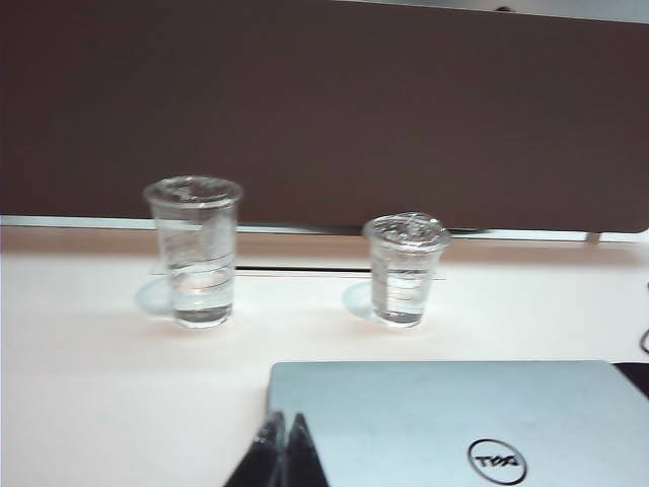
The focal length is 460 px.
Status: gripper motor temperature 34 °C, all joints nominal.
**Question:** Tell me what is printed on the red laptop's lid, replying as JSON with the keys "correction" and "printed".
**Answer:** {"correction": "The laptop is pale silver-blue, not red.", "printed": "a dark logo inside a ring"}

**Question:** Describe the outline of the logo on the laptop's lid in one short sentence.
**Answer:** The logo is enclosed in a round outline.

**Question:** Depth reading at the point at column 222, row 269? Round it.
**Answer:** 48 cm from the camera.

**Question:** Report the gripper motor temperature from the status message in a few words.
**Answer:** 34 °C

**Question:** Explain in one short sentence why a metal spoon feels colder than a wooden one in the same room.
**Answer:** Metal conducts heat away from your hand faster than wood does.

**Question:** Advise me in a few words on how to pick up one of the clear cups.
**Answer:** Grip gently and keep it upright.

